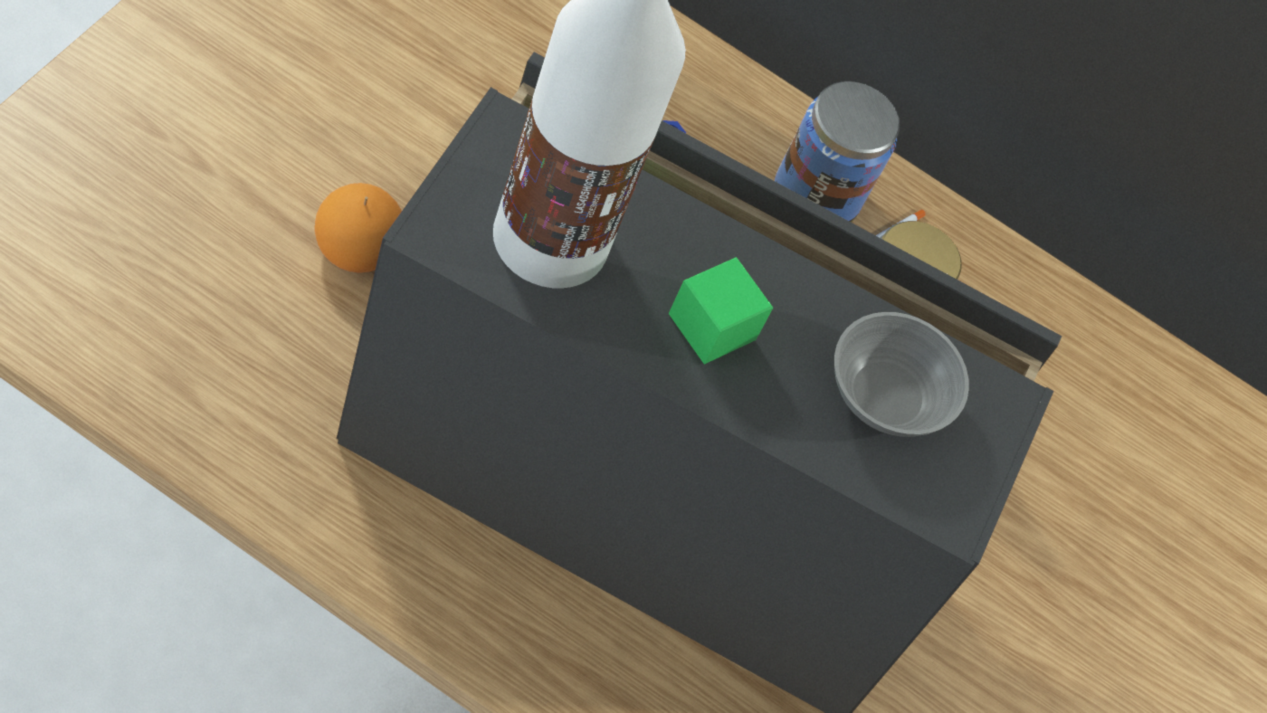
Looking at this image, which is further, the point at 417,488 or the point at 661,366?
the point at 417,488

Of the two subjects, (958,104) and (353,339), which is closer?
(353,339)

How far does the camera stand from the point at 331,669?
8.702ft

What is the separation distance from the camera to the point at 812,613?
65.50 inches

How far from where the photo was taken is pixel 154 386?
1.786 metres

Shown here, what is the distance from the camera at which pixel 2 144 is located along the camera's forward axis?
187.5 cm

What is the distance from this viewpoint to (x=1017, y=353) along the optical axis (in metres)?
1.669

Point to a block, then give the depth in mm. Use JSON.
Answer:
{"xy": [720, 310], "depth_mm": 1522}

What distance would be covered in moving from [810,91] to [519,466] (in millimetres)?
753

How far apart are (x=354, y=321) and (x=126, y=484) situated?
96.4cm

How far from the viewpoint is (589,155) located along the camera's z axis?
1.420m

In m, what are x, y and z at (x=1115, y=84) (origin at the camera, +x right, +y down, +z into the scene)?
(0.466, -0.263, 2.046)

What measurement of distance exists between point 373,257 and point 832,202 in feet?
1.449

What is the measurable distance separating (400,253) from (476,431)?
0.651ft

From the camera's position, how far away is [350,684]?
264.8 centimetres

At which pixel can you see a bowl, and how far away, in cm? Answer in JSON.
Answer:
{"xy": [900, 375], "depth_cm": 158.4}

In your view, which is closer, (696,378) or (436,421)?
(696,378)

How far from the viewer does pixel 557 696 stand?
67.96 inches

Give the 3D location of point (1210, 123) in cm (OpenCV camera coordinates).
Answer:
(54.9, -22.2, 201.6)
